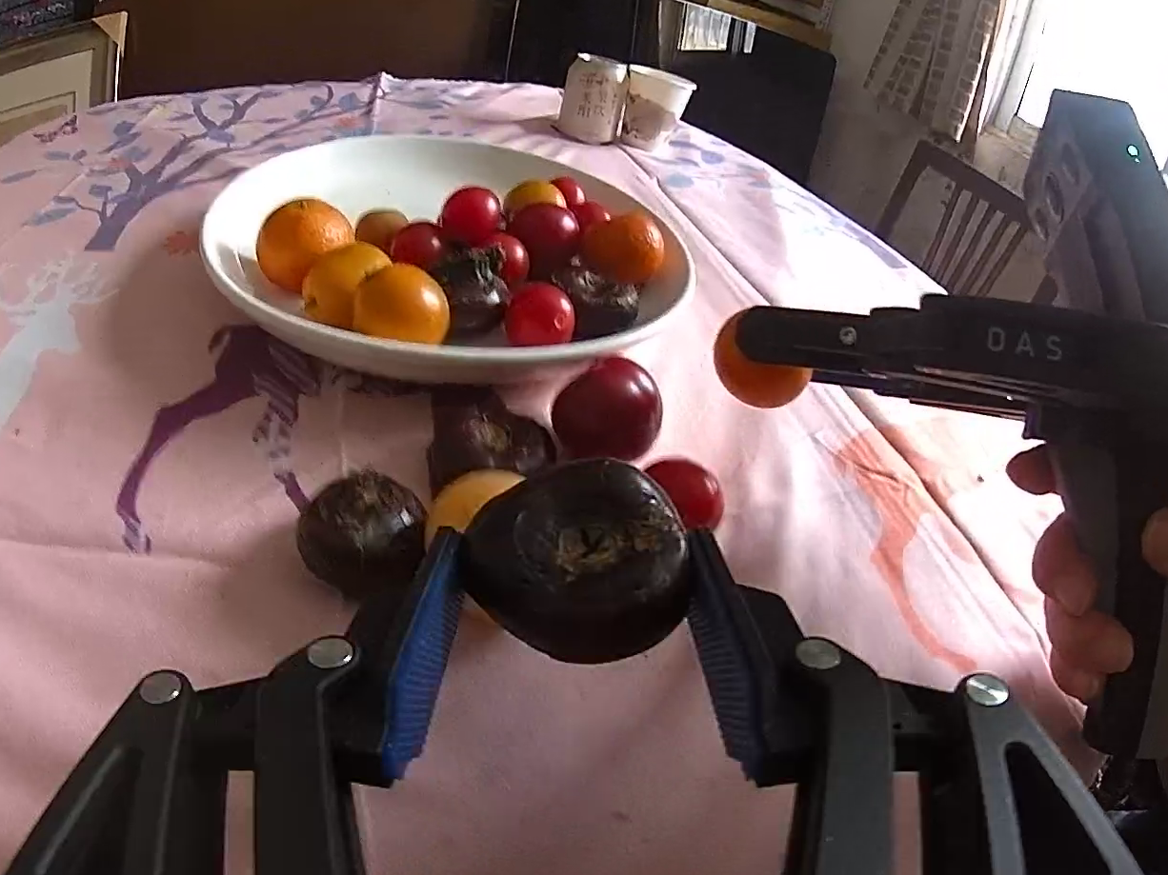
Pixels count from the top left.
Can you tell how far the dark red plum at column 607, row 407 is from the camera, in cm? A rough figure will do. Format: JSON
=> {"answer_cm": 20}
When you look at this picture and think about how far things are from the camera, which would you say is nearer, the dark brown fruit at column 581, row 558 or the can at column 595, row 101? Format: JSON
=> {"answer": "dark brown fruit"}
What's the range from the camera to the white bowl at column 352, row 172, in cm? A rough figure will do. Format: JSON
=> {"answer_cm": 34}
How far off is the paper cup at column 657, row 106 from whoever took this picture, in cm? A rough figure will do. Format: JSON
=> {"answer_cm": 56}
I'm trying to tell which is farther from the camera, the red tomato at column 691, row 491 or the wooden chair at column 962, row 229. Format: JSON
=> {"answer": "wooden chair"}
